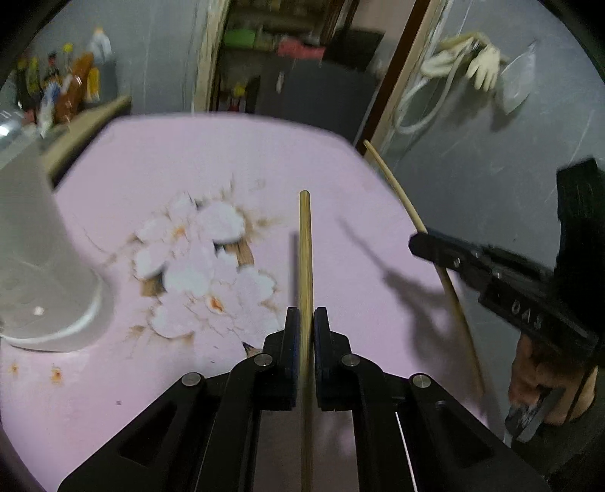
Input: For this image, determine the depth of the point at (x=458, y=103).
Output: It's 571 mm away.
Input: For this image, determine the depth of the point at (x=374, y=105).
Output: It's 816 mm away.
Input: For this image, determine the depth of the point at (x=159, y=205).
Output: It's 188 mm away.
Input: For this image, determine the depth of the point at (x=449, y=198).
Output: It's 710 mm away.
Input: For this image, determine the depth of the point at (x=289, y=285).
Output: It's 177 mm away.
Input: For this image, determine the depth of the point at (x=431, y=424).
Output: It's 46 mm away.
